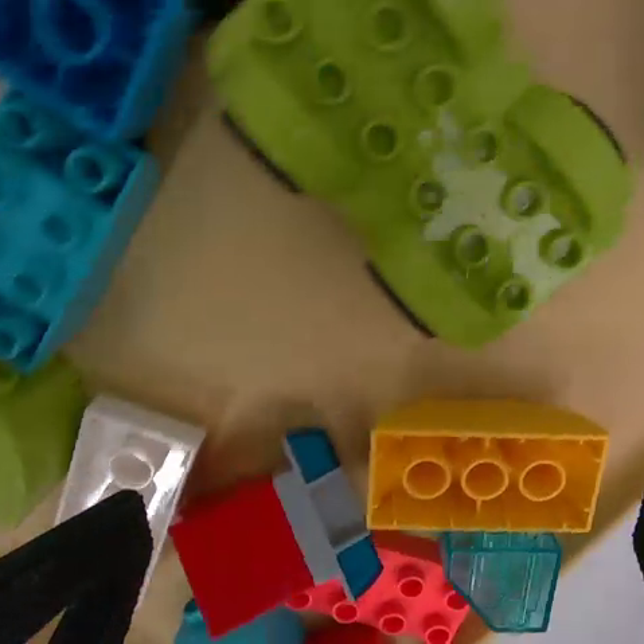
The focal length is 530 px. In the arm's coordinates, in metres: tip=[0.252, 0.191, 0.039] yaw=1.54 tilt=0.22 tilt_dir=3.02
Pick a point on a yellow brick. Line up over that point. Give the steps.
Yellow brick: at (486, 463)
Spot straight below the gripper: (387, 385)
Gap right in the image ≈ 0.029 m
Gap up in the image ≈ -0.020 m
Image right, in the arm's axes = (cos(yaw), sin(yaw)) = (cos(1.54), sin(1.54)) = (0.031, 1.000)
Image up, in the arm's axes = (-sin(yaw), cos(yaw)) = (-1.000, 0.031)
Move = gap right · image right + gap up · image up = 0.029 · (0.031, 1.000) + (-0.020) · (-1.000, 0.031) = (0.021, 0.028) m
Target = tip + move = (0.252, 0.191) + (0.021, 0.028) = (0.273, 0.219) m
Length of the move = √(0.021² + 0.028²) = 0.035 m
Lined up already (within 0.02 m)? 0.035 ≥ 0.02, so no
